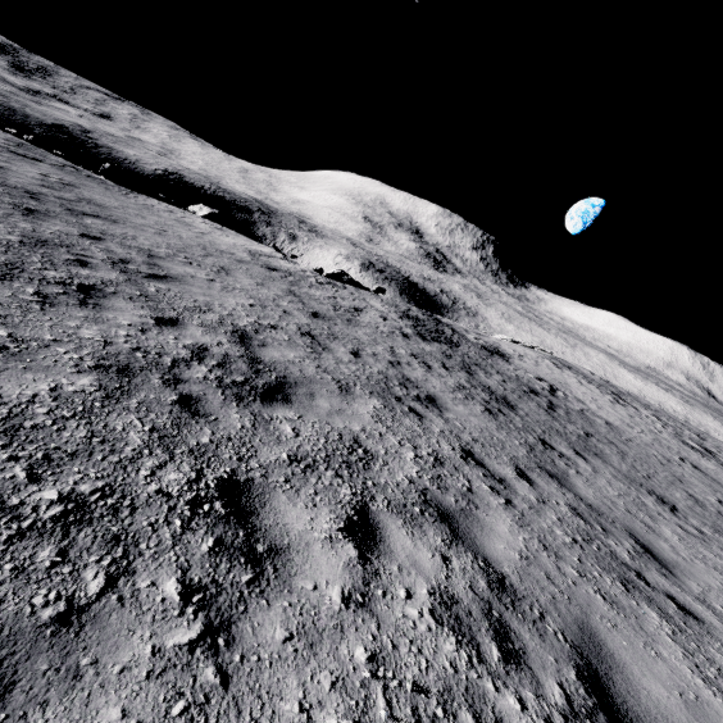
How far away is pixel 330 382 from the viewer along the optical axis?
21.3 feet

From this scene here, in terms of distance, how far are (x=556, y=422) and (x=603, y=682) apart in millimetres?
9956

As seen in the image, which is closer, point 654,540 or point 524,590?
point 524,590

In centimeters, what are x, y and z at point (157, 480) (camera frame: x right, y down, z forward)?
(-137, 80, 277)

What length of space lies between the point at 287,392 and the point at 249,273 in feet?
25.0

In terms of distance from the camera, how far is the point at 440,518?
402 cm

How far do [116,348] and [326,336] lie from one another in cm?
521

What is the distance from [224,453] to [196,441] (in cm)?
25

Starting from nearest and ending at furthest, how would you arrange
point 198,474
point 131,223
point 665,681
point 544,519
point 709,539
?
point 198,474, point 665,681, point 544,519, point 709,539, point 131,223

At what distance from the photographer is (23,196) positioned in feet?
27.9

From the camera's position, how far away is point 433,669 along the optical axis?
2348 millimetres

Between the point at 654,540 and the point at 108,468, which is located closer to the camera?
the point at 108,468

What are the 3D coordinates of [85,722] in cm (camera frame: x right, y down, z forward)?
(-98, 128, 147)

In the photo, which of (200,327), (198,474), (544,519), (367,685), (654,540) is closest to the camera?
(367,685)

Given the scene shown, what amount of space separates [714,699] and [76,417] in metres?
5.39

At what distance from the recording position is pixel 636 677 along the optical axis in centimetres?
311

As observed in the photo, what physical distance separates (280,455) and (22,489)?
6.30 feet

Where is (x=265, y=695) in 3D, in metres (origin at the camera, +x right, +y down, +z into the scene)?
(-0.42, 1.47, 1.82)

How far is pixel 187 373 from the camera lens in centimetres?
451

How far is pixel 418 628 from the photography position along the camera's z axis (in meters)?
2.58

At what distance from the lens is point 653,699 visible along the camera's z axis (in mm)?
2959

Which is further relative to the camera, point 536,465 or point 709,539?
point 709,539

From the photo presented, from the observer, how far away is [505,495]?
5344 mm
